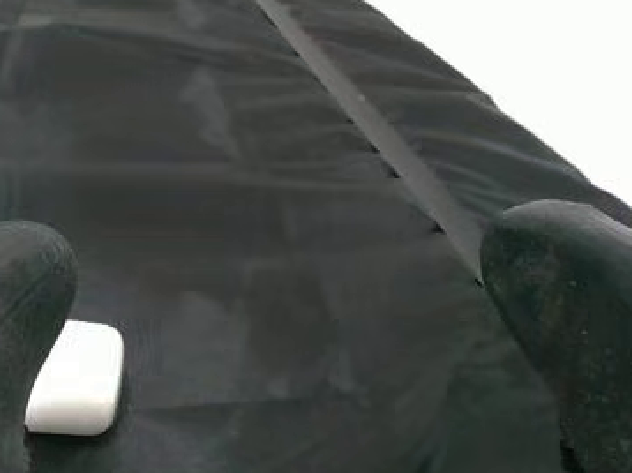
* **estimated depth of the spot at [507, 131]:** 373 mm
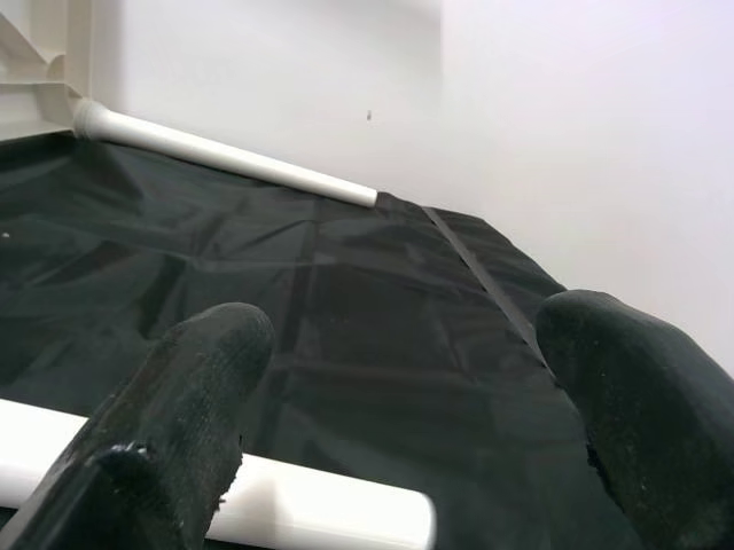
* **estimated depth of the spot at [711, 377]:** 63 mm
